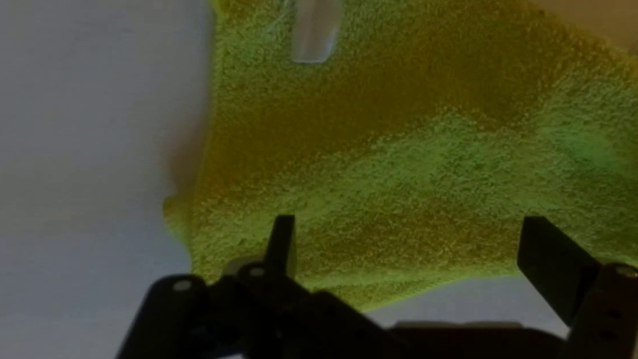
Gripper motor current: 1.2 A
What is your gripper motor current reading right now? My gripper motor current is 1.2 A.
What is the distance between the spot at <582, 201> and the spot at <195, 250>, measured point to point? Answer in centimetres. Roughly is fine. The distance separating the spot at <582, 201> and the spot at <195, 250> is roughly 18 cm.
Give me the range from the camera to the terry towel at <361, 135>. Answer in centimetres. Roughly is fine. By my estimate, the terry towel at <361, 135> is 18 cm from the camera.
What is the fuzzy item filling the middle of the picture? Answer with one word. Towel
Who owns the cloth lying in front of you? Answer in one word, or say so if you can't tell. Unknown
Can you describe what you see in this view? A fuzzy yellow-green towel is spread on a pale, flat surface, with a whitish tag-like strip near its top edge. Black gripper parts reach in from the bottom of the view, and the lighting is rather dim.
What's the camera depth reading for the spot at <107, 217>? Answer in centimetres. Roughly is fine. By my estimate, the spot at <107, 217> is 22 cm from the camera.
Not the pixel distance, the real one: how far is the spot at <304, 233> from the terry towel at <361, 135>? Answer in centimetres. Roughly is fine. The spot at <304, 233> and the terry towel at <361, 135> sit about 5 cm from each other.
